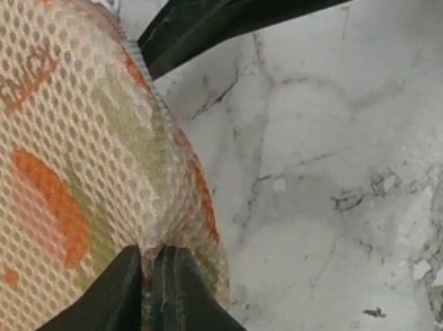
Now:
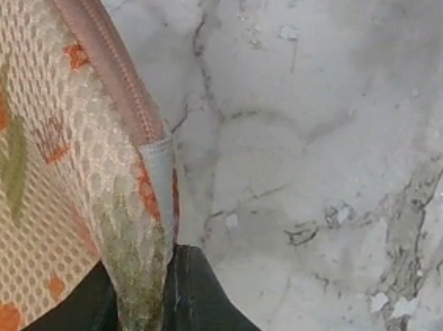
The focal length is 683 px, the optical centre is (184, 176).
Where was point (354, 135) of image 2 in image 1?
[402, 105]
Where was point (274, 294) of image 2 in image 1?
[318, 258]
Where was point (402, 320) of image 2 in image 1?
out of view
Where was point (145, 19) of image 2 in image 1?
out of view
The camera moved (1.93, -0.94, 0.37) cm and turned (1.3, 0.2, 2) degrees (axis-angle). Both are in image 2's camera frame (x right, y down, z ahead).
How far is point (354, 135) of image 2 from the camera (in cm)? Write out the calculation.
Match in image 1: (402, 105)
Lens distortion: small
With the camera's turn undone = (402, 105) rotated by (-1.3, -0.2, -2) degrees = (397, 113)
Shift in x = 397 − 354 = 43 px
Pixels from centre = 397 − 184 = 213 px
Depth = (focal length × move right − pixels from centre × move ahead) / shift = (683 × 1.93 − 213 × 0.37) / 43 = (1318.19 − 78.81) / 43 = 1239.38 / 43 = 28.8 cm
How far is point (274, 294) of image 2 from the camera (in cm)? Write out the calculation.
Match in image 1: (318, 258)
Lens distortion: small
With the camera's turn undone = (318, 258) rotated by (-1.3, -0.2, -2) degrees = (319, 269)
Shift in x = 319 − 274 = 45 px
Pixels from centre = 319 − 184 = 135 px
Depth = (focal length × move right − pixels from centre × move ahead) / shift = (683 × 1.93 − 135 × 0.37) / 45 = (1318.19 − 49.95) / 45 = 1268.24 / 45 = 28.2 cm
